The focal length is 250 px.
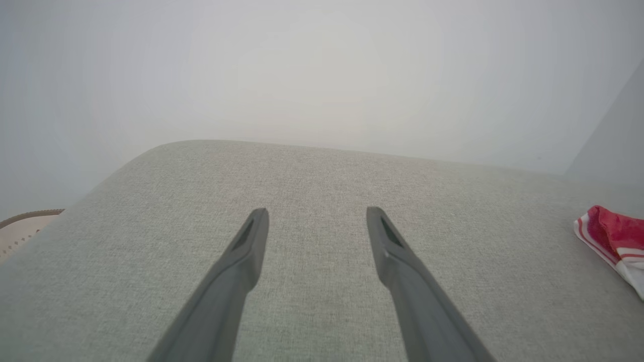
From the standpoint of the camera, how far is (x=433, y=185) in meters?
0.34

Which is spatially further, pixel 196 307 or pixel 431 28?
pixel 431 28

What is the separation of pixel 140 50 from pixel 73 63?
183 millimetres

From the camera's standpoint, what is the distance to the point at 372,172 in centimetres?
35.9

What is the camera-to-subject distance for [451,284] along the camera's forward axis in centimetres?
20.5

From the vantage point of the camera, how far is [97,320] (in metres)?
0.17

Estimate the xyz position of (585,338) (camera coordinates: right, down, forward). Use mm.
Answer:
(203, 130, 174)

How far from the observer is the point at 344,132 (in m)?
0.62

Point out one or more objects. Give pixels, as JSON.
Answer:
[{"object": "garment", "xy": [614, 242]}]

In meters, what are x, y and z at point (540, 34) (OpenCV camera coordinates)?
(0.447, -0.281, 0.486)

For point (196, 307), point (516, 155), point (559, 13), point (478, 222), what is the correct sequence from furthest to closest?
point (516, 155) → point (559, 13) → point (478, 222) → point (196, 307)

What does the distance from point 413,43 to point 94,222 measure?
1.966ft

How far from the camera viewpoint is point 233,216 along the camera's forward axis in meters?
0.26

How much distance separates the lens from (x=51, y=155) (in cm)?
68.5

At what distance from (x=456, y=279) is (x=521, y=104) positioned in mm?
559

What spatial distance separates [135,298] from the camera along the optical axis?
18.1cm

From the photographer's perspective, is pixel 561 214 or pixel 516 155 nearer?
pixel 561 214

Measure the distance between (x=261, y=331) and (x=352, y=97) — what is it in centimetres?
51.0
